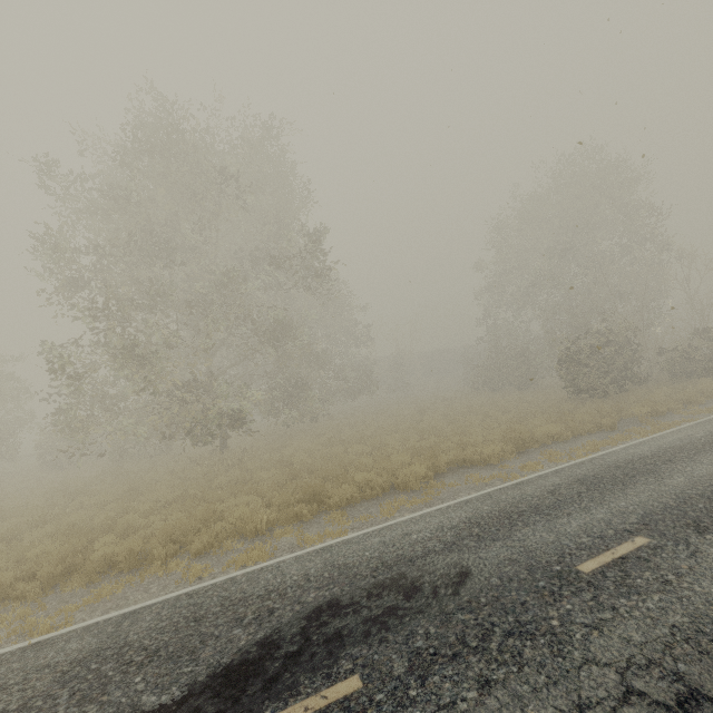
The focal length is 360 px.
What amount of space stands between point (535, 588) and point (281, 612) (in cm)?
364

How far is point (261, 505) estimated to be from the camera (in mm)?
10484

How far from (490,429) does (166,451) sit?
1988 centimetres

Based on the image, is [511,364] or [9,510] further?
[511,364]

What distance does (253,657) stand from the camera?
443 cm

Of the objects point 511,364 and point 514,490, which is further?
point 511,364

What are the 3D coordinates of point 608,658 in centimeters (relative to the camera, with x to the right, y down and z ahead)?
(261, 313, 369)

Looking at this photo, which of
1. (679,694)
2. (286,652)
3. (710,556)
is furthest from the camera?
(710,556)

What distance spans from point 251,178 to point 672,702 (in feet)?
77.6

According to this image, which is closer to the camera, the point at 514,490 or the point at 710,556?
the point at 710,556

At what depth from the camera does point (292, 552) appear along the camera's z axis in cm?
759

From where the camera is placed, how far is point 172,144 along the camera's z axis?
1506cm

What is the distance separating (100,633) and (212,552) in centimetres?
283

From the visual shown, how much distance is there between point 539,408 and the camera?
65.3 ft

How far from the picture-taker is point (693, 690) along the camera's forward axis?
3266 millimetres

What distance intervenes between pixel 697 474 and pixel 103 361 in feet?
59.9

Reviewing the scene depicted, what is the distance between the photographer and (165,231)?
1553 centimetres

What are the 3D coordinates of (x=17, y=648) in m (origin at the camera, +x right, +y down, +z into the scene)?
(-5.22, 4.50, 5.49)

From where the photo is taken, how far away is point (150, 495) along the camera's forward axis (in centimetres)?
1290

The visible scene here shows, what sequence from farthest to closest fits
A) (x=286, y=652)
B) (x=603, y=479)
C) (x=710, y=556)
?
(x=603, y=479) → (x=710, y=556) → (x=286, y=652)

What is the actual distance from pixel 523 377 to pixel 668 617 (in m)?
26.5

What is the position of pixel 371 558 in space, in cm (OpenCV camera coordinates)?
(27, 366, 646)

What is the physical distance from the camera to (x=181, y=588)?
679cm
